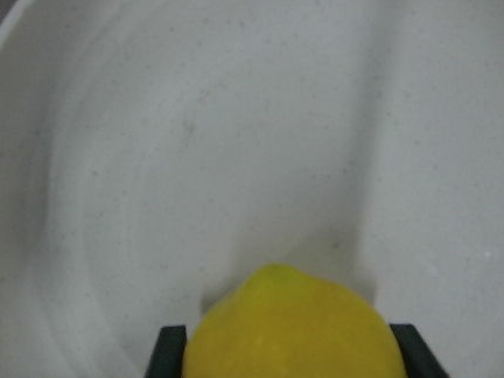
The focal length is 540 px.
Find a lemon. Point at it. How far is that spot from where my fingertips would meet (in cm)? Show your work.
Where the fingertips would meet: pixel (286, 352), depth ≈ 16.0 cm
Lemon: pixel (292, 356), depth ≈ 12.2 cm
Ahead = object depth - fingertip depth = 12.2 - 16.0 = -3.8 cm
Right of the fingertips ≈ -0.1 cm
Down from the fingertips ≈ -1.3 cm
Distance = sqrt(ahead^2 + right^2 + down^2) = sqrt((-3.8)^2 + (-0.1)^2 + (-1.3)^2) = 4.0 cm
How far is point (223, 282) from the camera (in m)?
0.158
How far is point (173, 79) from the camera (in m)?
0.144
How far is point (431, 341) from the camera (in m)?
0.163
